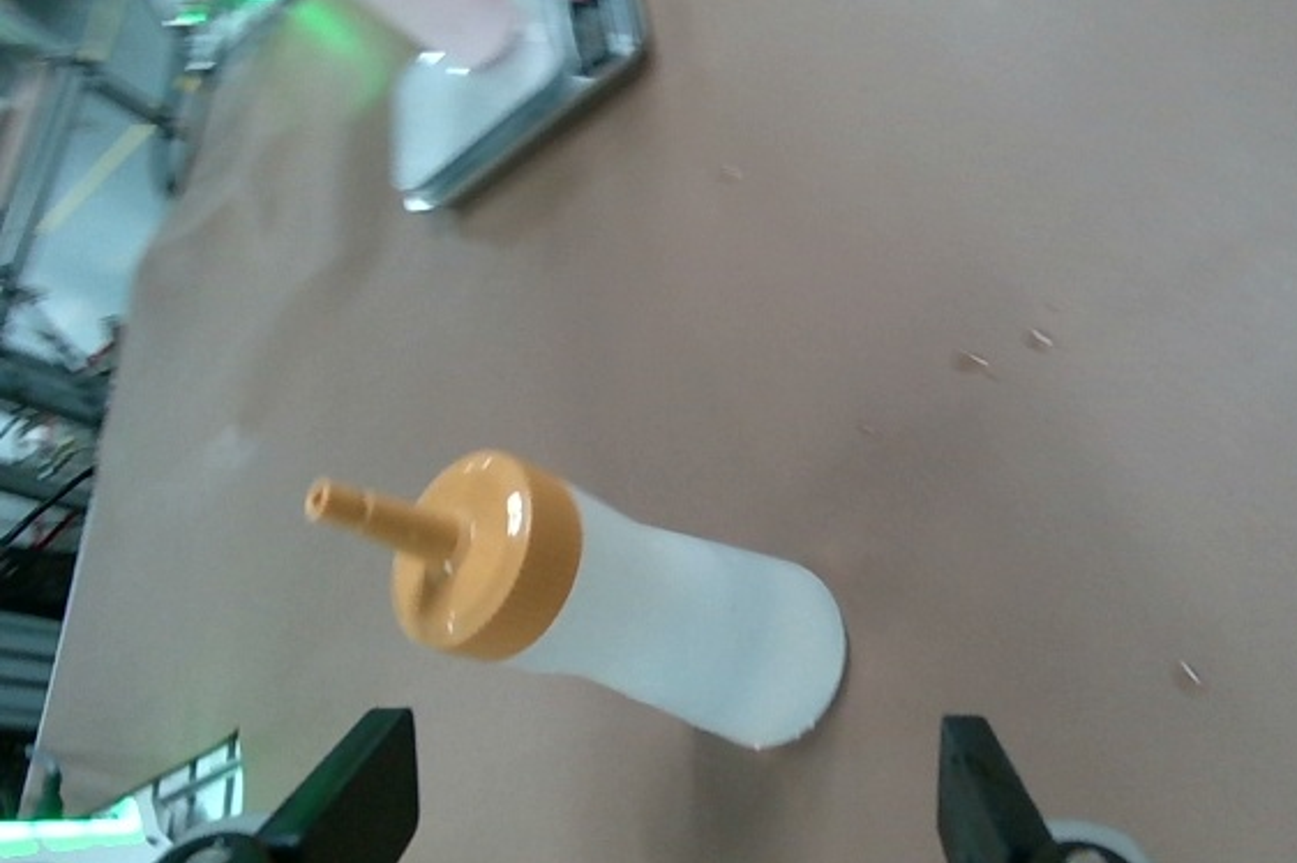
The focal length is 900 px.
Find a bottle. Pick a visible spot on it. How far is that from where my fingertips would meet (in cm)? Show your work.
Where the fingertips would meet: pixel (685, 732), depth ≈ 16.4 cm
Bottle: pixel (525, 575), depth ≈ 21.6 cm
Forward = object depth - fingertip depth = 21.6 - 16.4 = 5.2 cm
Right of the fingertips ≈ -4.2 cm
Down from the fingertips ≈ -1.9 cm
Distance = √(forward² + right² + down²) = √(5.2² + (-4.2)² + (-1.9)²) = 6.9 cm
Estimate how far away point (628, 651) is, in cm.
25.3
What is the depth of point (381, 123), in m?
0.74
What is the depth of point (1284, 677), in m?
0.26
